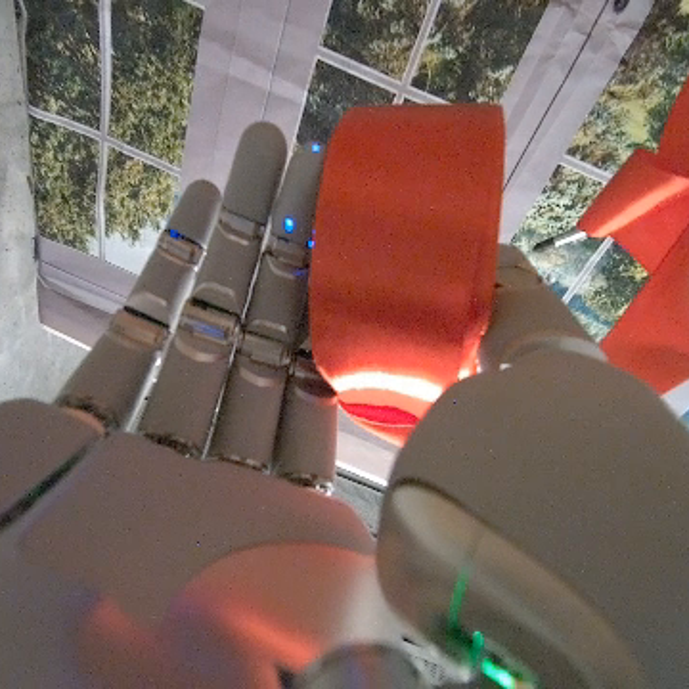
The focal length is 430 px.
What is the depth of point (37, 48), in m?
0.59
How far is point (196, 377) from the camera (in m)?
0.10
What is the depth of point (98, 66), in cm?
59.3
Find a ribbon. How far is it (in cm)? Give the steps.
Location: (406, 230)
Edges: (311, 262), (494, 277)
Span in pixels = √((494 − 311)² + (277 − 262)²) = 184 px
Actual span ≈ 4.1 cm
Distance from the camera = focal length × actual span ÷ span in pixels = 430 × 4.1 ÷ 184 = 9.6 cm
